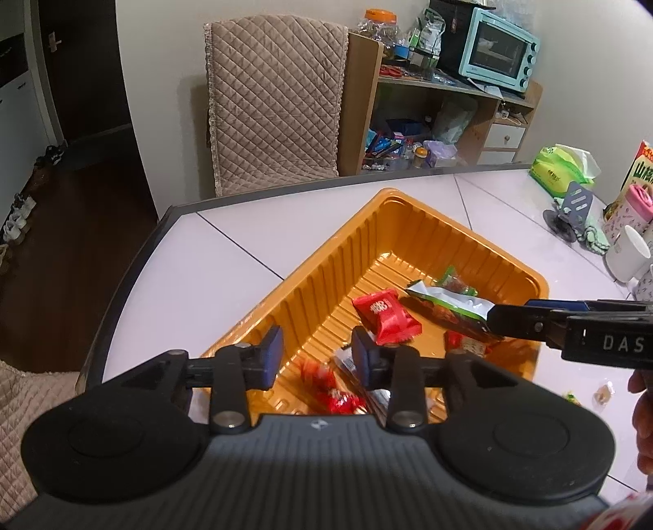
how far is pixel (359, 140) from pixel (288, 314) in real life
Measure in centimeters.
81 centimeters
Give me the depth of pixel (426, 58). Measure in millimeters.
809 millimeters
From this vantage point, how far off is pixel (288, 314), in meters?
0.23 meters
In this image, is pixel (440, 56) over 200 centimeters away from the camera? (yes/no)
No
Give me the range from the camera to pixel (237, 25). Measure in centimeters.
65 centimeters
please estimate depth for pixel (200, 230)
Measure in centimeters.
36 centimeters
